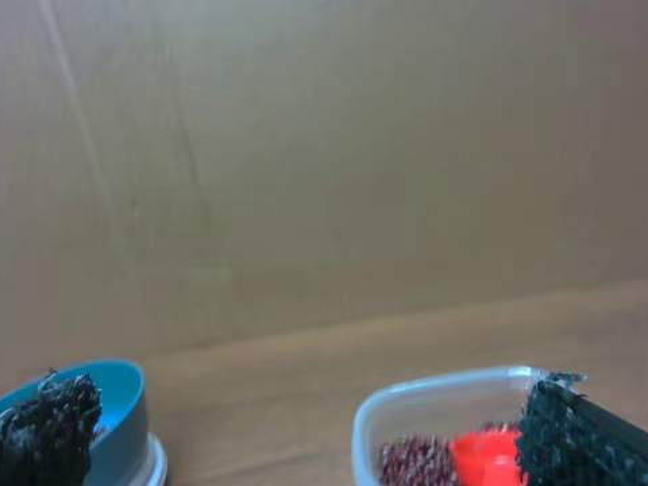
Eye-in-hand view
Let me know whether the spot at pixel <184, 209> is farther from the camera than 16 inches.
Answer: Yes.
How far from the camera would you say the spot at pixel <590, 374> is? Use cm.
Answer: The spot at pixel <590, 374> sits about 42.6 centimeters away.
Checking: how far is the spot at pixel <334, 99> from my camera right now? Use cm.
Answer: Approximately 54.7 centimeters.
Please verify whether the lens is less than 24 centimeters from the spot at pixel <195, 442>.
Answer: No.
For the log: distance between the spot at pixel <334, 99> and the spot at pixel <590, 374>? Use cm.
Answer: The distance is about 41.1 centimeters.
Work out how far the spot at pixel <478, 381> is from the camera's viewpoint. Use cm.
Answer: Approximately 34.3 centimeters.
